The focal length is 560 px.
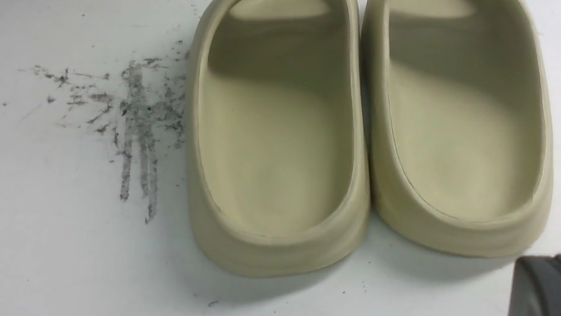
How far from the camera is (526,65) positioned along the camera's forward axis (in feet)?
1.035

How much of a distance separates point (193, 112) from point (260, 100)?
0.045 m

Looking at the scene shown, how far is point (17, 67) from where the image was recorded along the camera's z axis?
401 millimetres

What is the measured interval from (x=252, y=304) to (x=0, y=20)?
327mm

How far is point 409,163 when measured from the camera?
0.285 metres

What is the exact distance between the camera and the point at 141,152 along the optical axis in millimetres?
332

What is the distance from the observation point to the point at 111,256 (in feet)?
0.912

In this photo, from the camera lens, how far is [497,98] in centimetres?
31.2

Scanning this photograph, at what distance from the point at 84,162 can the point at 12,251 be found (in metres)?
0.065

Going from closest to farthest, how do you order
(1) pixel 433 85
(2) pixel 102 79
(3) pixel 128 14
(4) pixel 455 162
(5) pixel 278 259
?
(5) pixel 278 259 < (4) pixel 455 162 < (1) pixel 433 85 < (2) pixel 102 79 < (3) pixel 128 14

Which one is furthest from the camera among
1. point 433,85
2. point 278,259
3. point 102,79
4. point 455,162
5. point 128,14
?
point 128,14

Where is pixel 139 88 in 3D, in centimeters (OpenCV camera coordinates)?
(-9.2, -4.5, 37.7)

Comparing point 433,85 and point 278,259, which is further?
point 433,85

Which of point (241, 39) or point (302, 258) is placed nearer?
point (302, 258)

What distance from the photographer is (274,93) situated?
0.323 meters

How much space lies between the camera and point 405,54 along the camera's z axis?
1.110 ft

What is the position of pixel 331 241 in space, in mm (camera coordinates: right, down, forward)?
(23, 38, 252)

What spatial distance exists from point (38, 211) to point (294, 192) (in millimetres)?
135

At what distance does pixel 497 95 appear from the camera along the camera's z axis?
0.313 meters

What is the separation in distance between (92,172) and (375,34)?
175mm

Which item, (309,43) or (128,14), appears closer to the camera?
(309,43)

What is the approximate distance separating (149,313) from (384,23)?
193 mm

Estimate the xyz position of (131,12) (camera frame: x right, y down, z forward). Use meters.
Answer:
(-0.117, -0.114, 0.453)
